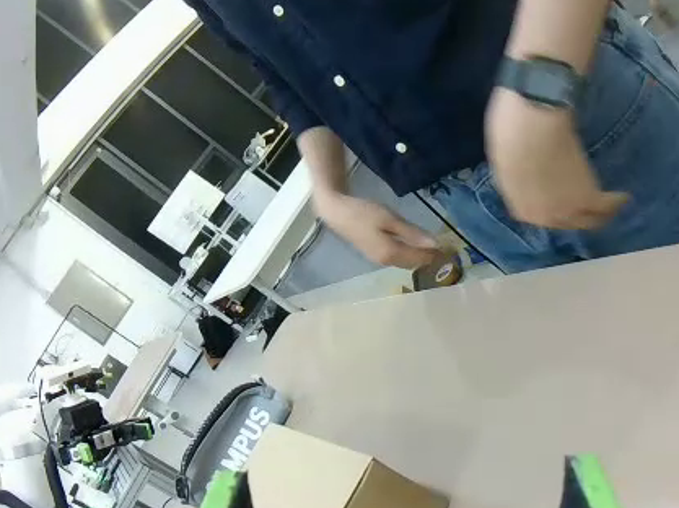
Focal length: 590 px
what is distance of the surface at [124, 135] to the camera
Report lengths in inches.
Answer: About 243.2 inches.
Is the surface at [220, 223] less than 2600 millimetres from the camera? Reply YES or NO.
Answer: NO.
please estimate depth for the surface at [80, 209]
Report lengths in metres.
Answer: About 5.896 metres.
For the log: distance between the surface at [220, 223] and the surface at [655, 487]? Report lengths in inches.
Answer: About 190.1 inches.
